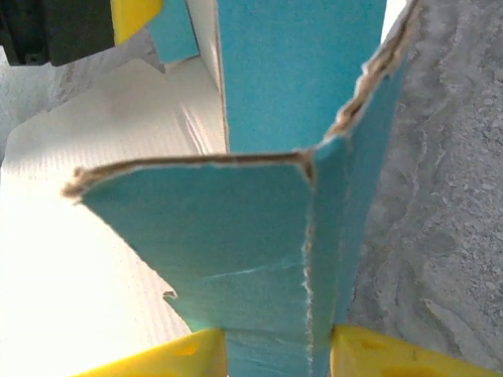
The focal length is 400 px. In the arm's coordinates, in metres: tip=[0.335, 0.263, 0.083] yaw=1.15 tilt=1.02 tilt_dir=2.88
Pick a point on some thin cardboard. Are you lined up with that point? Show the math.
Thin cardboard: at (251, 231)
Going straight down, the gripper lands at: (279, 346)
Gap right in the picture ≈ 0.007 m (measured parallel to the ground, though from here the point appears left of the landing spot)
Gap up in the picture ≈ 0.008 m
Picture right, in the arm's axes = (cos(yaw), sin(yaw)) = (cos(1.15), sin(1.15)) = (0.408, 0.913)
Picture up, in the arm's axes = (-sin(yaw), cos(yaw)) = (-0.913, 0.408)
Move = gap right × picture right + gap up × picture up = 0.007 × (0.408, 0.913) + 0.008 × (-0.913, 0.408) = (-0.004, 0.010) m
Target = tip + move = (0.335, 0.263) + (-0.004, 0.010) = (0.331, 0.273) m
Length of the move = √((-0.004)² + 0.010²) = 0.011 m
Lined up (within 0.02 m)? 0.011 < 0.02, so yes
